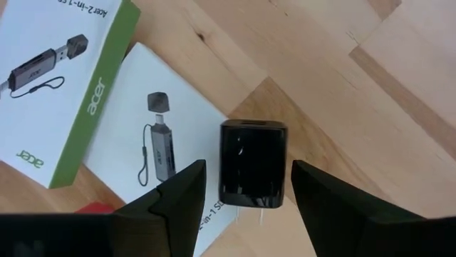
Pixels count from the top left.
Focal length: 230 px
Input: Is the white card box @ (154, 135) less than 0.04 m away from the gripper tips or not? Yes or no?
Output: No.
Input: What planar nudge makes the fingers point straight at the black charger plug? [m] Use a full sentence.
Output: You point straight at the black charger plug after moving 0.001 m to the right and 0.004 m up.
